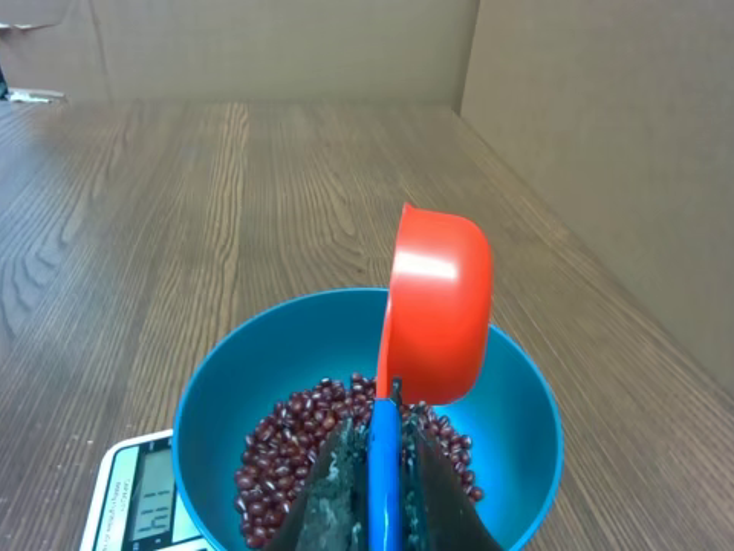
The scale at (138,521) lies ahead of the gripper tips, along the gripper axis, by 11 cm.
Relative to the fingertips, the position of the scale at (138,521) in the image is lower.
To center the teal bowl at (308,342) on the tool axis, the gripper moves 5 cm left and 8 cm down.
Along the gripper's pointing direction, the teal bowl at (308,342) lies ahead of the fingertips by 17 cm.
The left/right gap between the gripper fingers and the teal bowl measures 5 cm left.
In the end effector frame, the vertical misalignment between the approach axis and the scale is 15 cm down.
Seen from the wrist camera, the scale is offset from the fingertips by 13 cm left.
